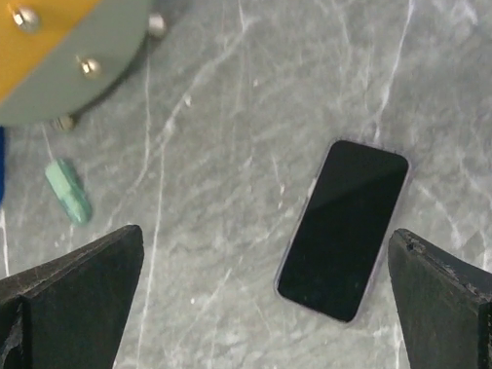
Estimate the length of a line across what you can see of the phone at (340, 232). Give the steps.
Physical size: about 14.4 cm
Opposite edges: (310, 309), (375, 148)
Size in the image = sqrt((375 - 310)^2 + (309 - 148)^2) = 174 px
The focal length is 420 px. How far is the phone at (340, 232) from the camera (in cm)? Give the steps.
Distance from the camera = focal length * physical size / size in the image = 420 * 14.4 / 174 = 34.8 cm
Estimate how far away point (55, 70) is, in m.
0.411
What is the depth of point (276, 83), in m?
0.421
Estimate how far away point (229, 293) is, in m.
0.375
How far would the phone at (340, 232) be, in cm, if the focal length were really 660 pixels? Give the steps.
Distance from the camera = focal length * physical size / size in the image = 660 * 14.4 / 174 = 54.6 cm
